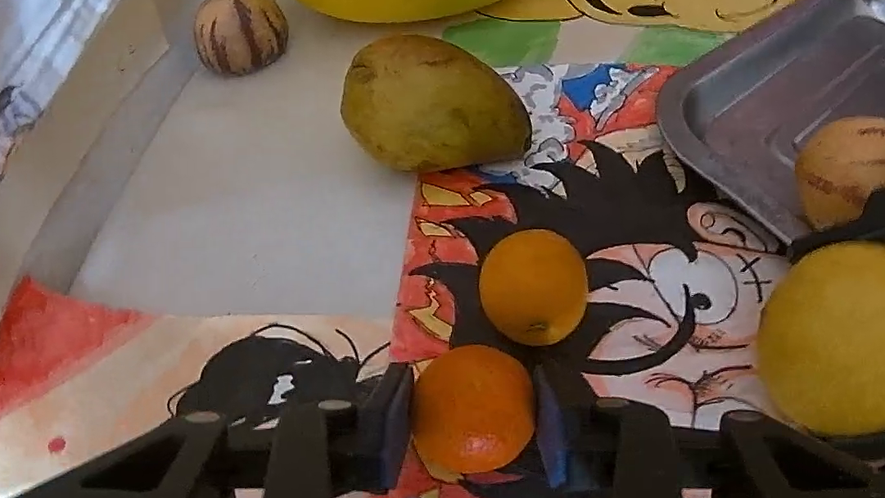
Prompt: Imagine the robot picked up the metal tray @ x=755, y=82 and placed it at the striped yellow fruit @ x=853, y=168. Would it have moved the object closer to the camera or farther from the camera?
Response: closer

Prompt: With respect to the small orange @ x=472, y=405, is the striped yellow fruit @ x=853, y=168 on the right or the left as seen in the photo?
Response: right

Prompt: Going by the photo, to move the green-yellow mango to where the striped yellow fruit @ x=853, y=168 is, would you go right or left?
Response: right

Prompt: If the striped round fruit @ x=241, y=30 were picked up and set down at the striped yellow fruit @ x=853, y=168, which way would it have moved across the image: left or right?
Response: right

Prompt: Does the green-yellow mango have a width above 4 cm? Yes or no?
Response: yes

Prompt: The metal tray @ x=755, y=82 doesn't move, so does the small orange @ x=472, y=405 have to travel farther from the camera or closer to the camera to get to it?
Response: farther

